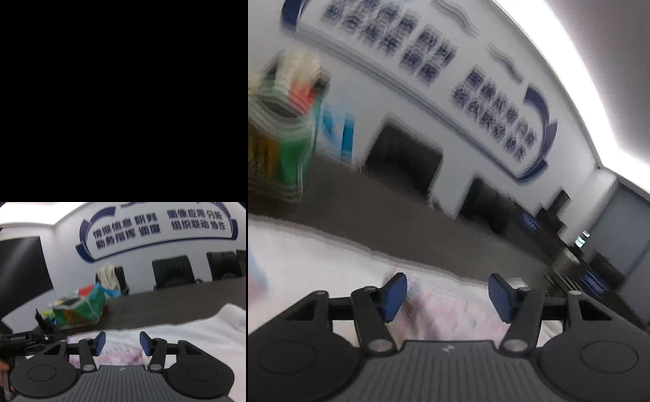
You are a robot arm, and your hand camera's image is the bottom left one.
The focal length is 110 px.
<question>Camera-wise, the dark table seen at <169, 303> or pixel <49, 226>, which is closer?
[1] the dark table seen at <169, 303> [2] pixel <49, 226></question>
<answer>[1]</answer>
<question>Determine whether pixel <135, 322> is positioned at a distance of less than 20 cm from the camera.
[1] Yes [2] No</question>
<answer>[2]</answer>
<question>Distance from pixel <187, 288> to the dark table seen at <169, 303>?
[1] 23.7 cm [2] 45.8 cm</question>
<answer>[1]</answer>
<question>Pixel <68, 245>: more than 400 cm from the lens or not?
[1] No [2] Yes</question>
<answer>[1]</answer>
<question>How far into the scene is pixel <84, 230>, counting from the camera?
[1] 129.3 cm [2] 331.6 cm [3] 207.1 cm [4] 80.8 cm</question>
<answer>[3]</answer>
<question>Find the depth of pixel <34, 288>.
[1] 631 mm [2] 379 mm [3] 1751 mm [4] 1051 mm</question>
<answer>[3]</answer>
